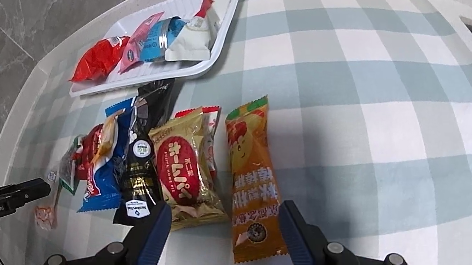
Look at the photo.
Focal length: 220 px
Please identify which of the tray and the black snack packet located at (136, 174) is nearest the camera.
the black snack packet

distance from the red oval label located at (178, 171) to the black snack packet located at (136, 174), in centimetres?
4.0 centimetres

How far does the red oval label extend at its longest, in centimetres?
5.1 centimetres

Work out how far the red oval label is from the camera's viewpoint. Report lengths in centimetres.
15.6 centimetres

